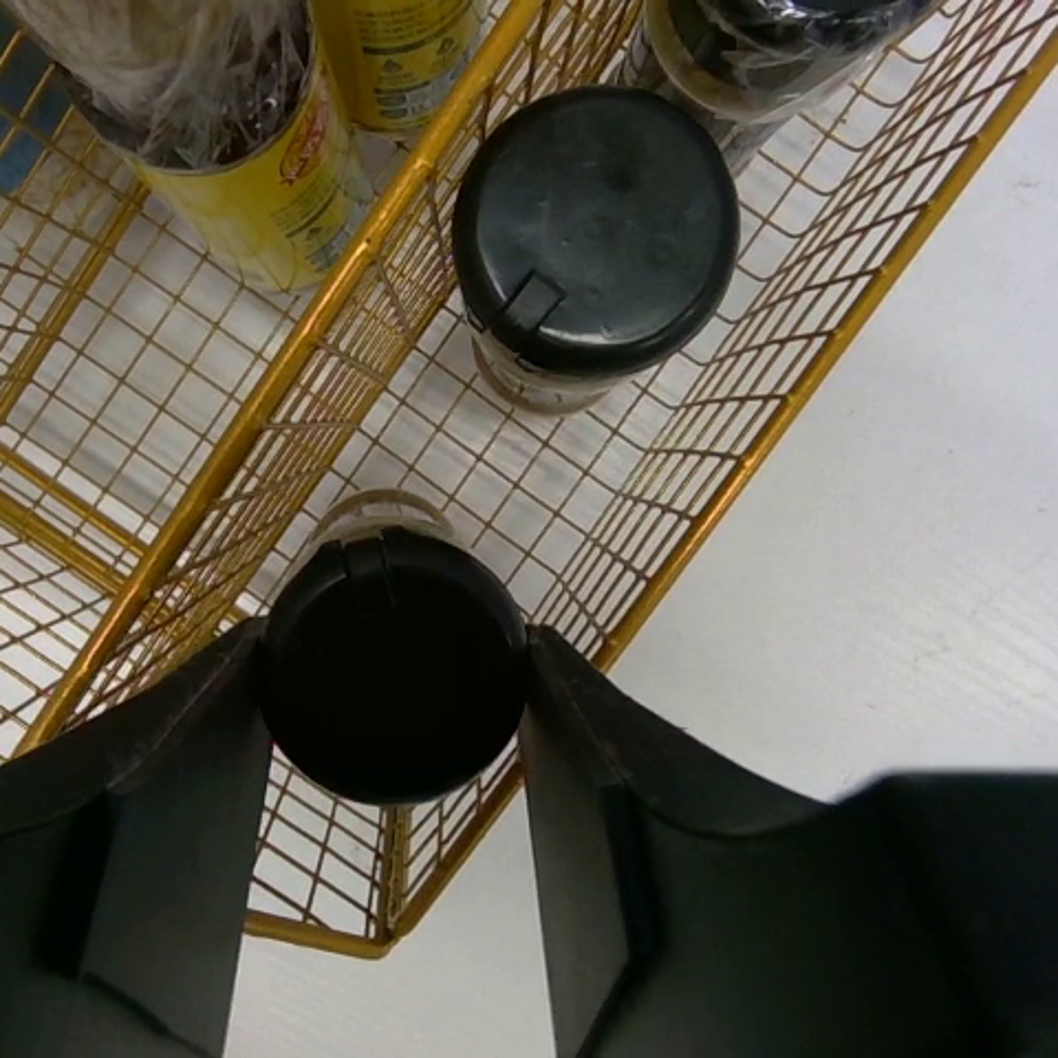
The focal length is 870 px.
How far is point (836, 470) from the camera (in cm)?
26.6
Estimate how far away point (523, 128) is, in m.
0.119
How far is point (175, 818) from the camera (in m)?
0.091
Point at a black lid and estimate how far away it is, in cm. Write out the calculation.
Location: (393, 686)
Edges: (293, 567), (490, 763)
Span in pixels = sqrt((490 - 293)^2 + (763 - 567)^2) = 278 px
Actual span ≈ 4.1 cm
Distance from the camera = focal length * actual span / span in pixels = 870 * 4.1 / 278 = 12.8 cm
